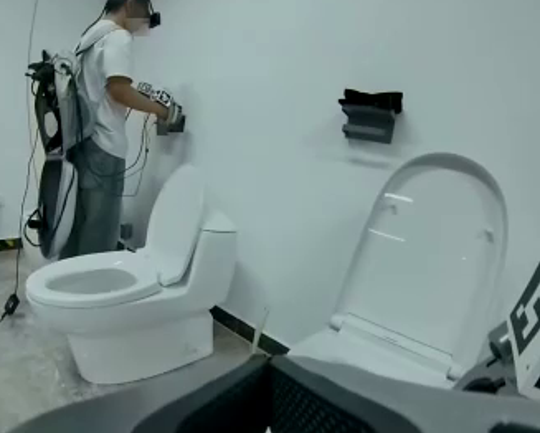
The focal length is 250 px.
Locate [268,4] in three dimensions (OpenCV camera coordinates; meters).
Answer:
(-0.007, -1.093, 1.083)

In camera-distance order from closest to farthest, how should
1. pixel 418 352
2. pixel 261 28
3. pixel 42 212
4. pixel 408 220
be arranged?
1. pixel 418 352
2. pixel 408 220
3. pixel 42 212
4. pixel 261 28

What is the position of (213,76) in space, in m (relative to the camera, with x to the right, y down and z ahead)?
(-0.308, -0.778, 1.286)

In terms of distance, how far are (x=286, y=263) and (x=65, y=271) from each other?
2.805 feet

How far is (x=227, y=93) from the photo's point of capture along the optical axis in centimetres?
123.1

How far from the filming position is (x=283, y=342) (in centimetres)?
105.8

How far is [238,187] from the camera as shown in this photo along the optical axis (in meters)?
1.19

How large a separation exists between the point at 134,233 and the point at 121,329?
1197 millimetres

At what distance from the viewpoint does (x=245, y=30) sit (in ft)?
3.82

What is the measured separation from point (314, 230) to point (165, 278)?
585mm

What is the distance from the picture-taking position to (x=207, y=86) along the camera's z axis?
131.7cm

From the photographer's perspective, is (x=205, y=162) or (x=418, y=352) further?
(x=205, y=162)

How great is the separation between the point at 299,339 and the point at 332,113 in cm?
95.2

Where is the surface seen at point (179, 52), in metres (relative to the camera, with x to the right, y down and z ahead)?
(-0.601, -1.112, 1.476)

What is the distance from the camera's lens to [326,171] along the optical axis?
0.95 meters

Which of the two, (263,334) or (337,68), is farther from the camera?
(263,334)

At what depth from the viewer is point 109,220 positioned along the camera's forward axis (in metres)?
1.07

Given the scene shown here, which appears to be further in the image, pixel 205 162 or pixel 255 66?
pixel 205 162

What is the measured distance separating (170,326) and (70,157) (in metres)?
0.82

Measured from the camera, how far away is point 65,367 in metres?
0.71

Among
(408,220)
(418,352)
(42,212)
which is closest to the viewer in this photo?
(418,352)

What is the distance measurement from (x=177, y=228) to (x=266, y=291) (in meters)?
0.49

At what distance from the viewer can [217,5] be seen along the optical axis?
128.8 cm
